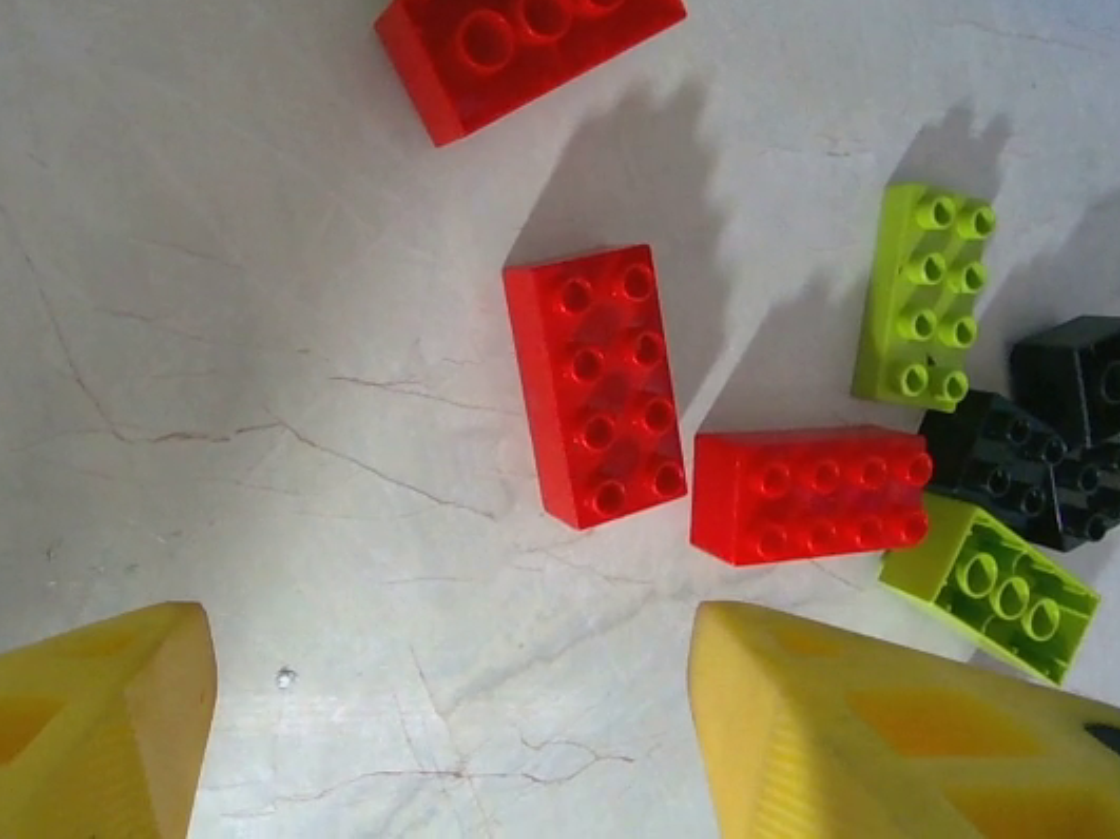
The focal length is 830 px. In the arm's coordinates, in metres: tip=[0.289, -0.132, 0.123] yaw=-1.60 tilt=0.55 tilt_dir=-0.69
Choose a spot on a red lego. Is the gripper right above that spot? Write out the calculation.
Red lego: pixel (589, 338)
Spot straight below the gripper: (286, 475)
Gap right in the image ≈ 0.067 m
Gap up in the image ≈ 0.031 m
Image right, in the arm's axes = (cos(yaw), sin(yaw)) = (cos(-1.60), sin(-1.60)) = (-0.029, -1.000)
Image up, in the arm's axes = (-sin(yaw), cos(yaw)) = (1.000, -0.029)
Move = gap right × image right + gap up × image up = 0.067 × (-0.029, -1.000) + 0.031 × (1.000, -0.029) = (0.029, -0.068) m
New position = tip + move = (0.289, -0.132) + (0.029, -0.068) = (0.318, -0.200) m
Length of the move = √(0.029² + (-0.068)²) = 0.074 m
Lined up (within 0.02 m)? 0.074 ≥ 0.02, so no
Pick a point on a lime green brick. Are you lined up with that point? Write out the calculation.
Lime green brick: pixel (973, 570)
Spot straight below the gripper: (286, 475)
Gap right in the image ≈ 0.199 m
Gap up in the image ≈ -0.039 m
Image right, in the arm's axes = (cos(yaw), sin(yaw)) = (cos(-1.60), sin(-1.60)) = (-0.029, -1.000)
Image up, in the arm's axes = (-sin(yaw), cos(yaw)) = (1.000, -0.029)
Move = gap right × image right + gap up × image up = 0.199 × (-0.029, -1.000) + (-0.039) × (1.000, -0.029) = (-0.045, -0.198) m
New position = tip + move = (0.289, -0.132) + (-0.045, -0.198) = (0.244, -0.330) m
Length of the move = √((-0.045)² + (-0.198)²) = 0.203 m
Lined up (within 0.02 m)? 0.203 ≥ 0.02, so no
